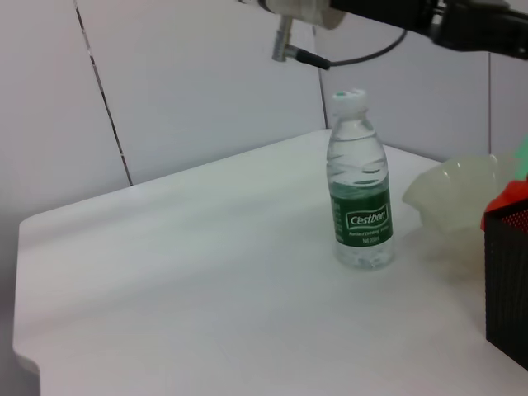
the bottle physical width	5.8 cm.
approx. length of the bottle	17.8 cm.
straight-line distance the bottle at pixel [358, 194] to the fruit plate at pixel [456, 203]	15.8 cm.
